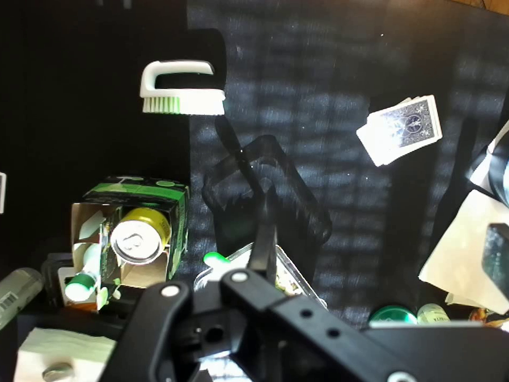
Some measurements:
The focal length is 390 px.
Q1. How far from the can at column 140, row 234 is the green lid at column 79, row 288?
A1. 9.4cm

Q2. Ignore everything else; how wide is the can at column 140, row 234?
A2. 5.6cm

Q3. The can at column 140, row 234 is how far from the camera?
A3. 43.0cm

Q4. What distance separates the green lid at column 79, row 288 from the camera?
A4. 43.6cm

